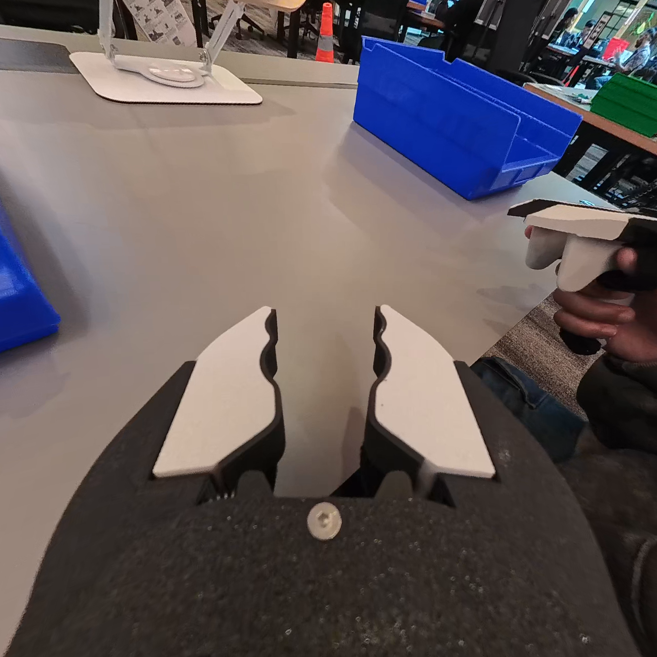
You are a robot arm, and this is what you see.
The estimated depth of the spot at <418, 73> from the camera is 364 mm.
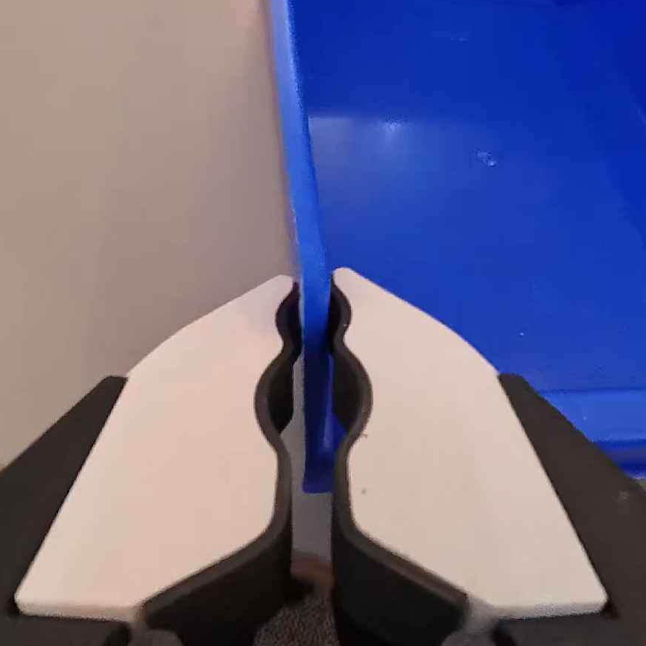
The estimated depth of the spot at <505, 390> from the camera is 92 mm.
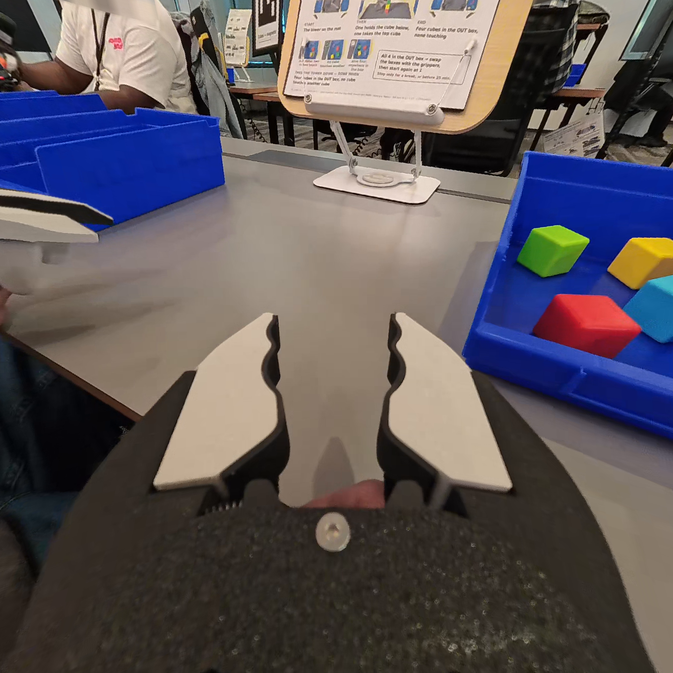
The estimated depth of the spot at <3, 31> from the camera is 875 mm.
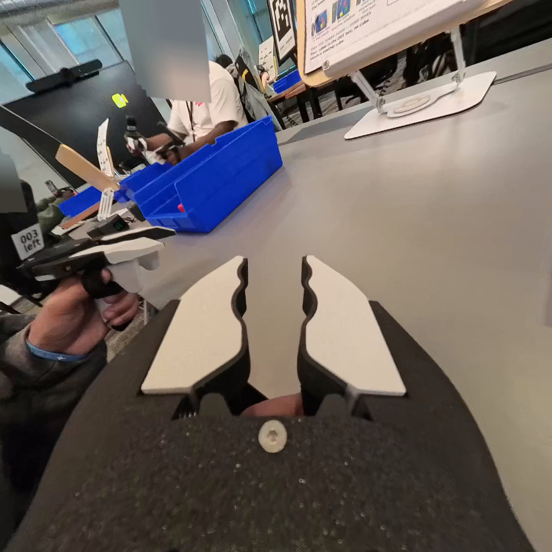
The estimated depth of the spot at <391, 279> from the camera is 193 mm.
